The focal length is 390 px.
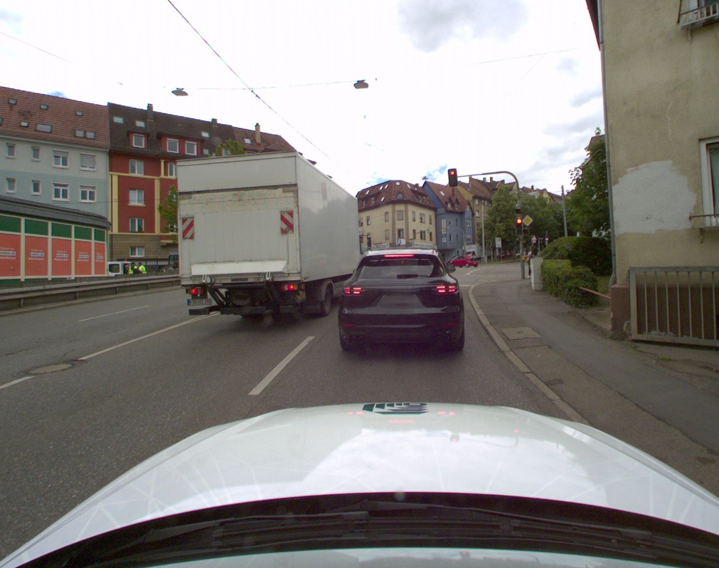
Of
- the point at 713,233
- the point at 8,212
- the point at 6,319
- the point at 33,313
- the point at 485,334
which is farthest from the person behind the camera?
the point at 8,212

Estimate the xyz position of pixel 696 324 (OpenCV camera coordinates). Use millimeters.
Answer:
(4870, 577, 5347)

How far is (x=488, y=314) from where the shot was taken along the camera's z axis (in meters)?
8.69

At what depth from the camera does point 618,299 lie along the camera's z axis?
592cm

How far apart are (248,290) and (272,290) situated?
0.92m

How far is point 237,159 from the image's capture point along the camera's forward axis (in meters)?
7.64

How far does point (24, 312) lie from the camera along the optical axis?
12859 millimetres

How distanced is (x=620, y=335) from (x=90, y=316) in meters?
12.7

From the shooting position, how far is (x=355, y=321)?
19.2 ft

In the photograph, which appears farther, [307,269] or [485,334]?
[307,269]

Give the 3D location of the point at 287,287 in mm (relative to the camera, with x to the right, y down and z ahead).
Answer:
(-1444, 49, 8286)

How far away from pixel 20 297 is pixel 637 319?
16469mm

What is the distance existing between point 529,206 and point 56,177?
64.0 metres

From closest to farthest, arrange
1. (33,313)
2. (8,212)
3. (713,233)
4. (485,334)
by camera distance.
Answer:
(713,233) → (485,334) → (33,313) → (8,212)

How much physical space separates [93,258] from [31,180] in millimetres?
31253

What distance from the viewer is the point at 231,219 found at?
7.68 m

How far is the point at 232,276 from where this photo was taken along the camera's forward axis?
7.77m

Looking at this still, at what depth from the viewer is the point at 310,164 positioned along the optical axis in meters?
8.43

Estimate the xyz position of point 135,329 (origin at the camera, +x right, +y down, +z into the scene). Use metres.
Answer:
(-4.84, 0.93, 9.09)

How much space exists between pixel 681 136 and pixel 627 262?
6.55 feet

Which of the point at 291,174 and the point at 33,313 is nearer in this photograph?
the point at 291,174

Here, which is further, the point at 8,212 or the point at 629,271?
the point at 8,212

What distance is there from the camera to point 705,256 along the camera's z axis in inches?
209
